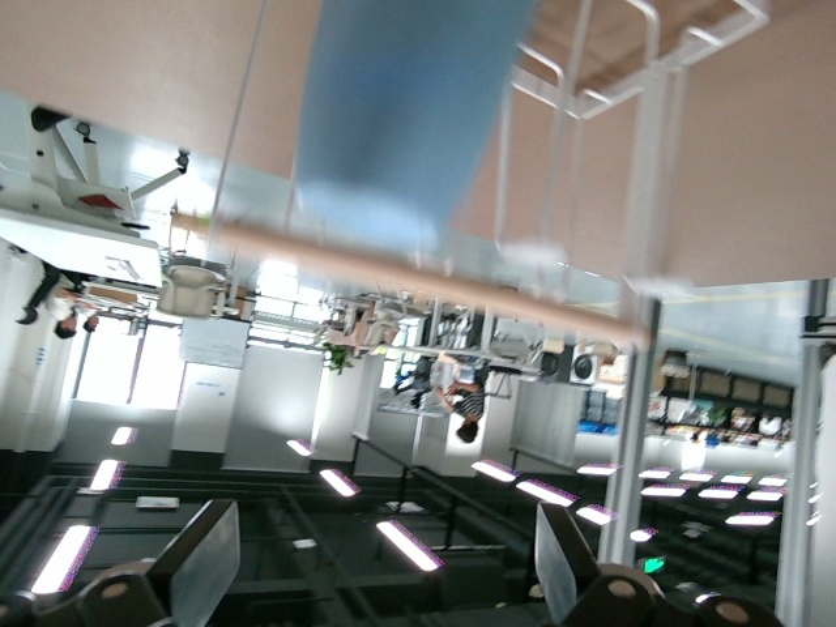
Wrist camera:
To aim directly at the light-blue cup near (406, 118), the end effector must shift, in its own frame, up.
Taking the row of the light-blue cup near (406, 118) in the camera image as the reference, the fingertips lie below it.
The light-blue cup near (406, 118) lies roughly 134 millimeters from the fingertips.
